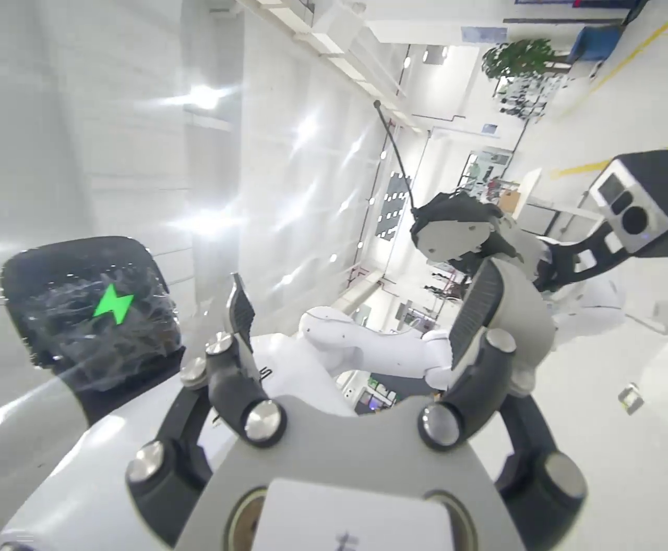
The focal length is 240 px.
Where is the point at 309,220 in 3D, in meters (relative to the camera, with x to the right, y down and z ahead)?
(-1.310, -1.088, 6.815)

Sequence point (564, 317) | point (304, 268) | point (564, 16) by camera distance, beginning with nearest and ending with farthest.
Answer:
1. point (564, 317)
2. point (564, 16)
3. point (304, 268)

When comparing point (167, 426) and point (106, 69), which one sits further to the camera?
point (106, 69)

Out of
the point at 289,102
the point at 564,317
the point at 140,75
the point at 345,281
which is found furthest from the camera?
the point at 345,281

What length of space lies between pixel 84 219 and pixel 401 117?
813.5cm

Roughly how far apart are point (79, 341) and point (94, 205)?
5927mm

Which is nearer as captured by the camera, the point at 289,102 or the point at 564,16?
the point at 564,16

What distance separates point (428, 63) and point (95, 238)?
8.381 m

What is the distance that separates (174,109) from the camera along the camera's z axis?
14.550ft

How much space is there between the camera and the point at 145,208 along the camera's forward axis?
4745mm

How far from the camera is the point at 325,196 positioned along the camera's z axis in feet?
23.082

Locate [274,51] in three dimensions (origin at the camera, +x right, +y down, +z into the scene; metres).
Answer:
(-1.739, -4.511, 5.099)

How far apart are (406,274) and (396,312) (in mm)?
1216

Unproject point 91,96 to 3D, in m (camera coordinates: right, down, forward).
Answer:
(-4.119, -2.526, 3.626)

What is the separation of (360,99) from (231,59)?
3622 mm

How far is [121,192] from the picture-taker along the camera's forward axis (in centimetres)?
439.9

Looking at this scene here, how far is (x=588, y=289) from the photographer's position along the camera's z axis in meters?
0.239

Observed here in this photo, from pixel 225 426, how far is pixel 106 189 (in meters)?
6.110

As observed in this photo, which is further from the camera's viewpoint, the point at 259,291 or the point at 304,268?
the point at 304,268

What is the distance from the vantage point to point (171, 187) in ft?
16.207

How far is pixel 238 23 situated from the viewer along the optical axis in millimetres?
4600

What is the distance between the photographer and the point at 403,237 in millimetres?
7492

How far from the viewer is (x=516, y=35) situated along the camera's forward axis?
3.810m
